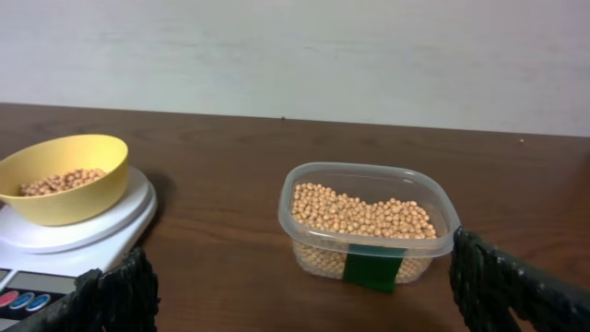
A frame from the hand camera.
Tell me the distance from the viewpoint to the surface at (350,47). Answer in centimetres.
53.7 cm.
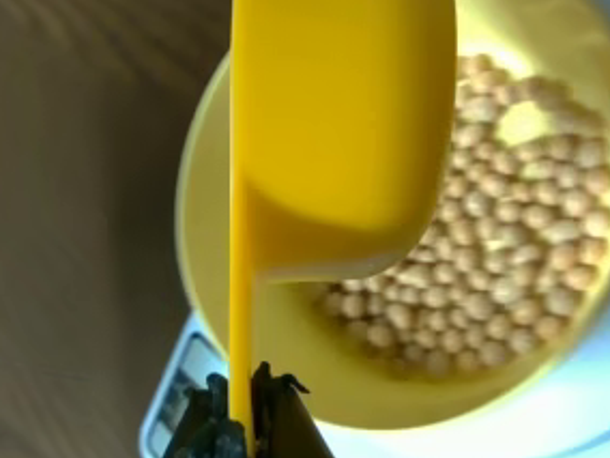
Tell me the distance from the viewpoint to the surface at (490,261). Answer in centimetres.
18.3 cm.
